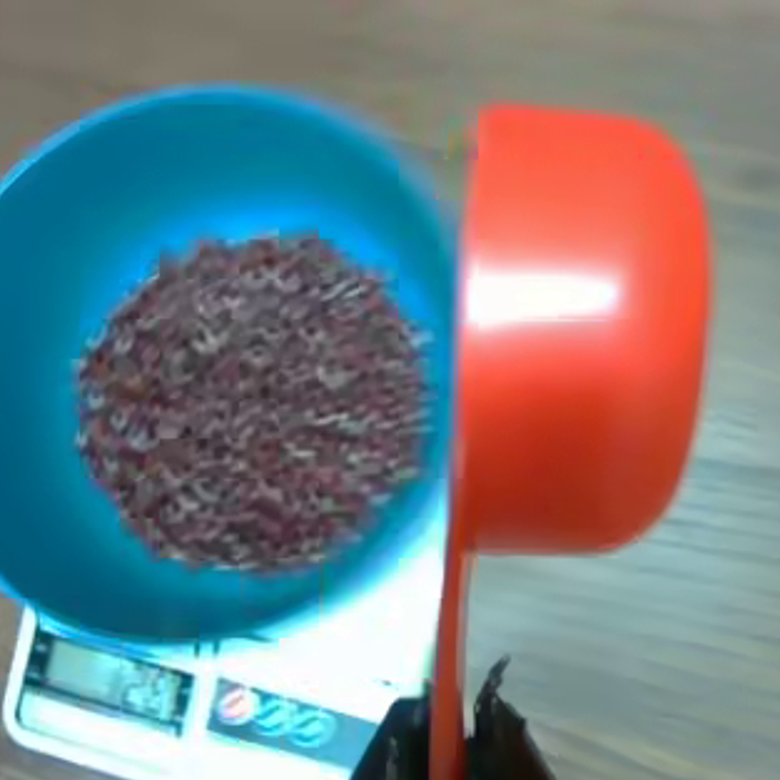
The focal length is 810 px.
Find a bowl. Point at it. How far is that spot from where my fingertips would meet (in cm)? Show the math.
Where the fingertips would meet: at (469, 742), depth: about 9.5 cm
Bowl: at (233, 163), depth: about 26.9 cm
Forward = object depth - fingertip depth = 26.9 - 9.5 = 17.4 cm
Right of the fingertips: about -7.9 cm
Down from the fingertips: about -12.9 cm
Distance = sqrt(forward^2 + right^2 + down^2) = sqrt(17.4^2 + (-7.9)^2 + (-12.9)^2) = 23.1 cm
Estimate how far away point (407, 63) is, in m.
0.354
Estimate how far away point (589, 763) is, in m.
0.302
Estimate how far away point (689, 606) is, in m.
0.309
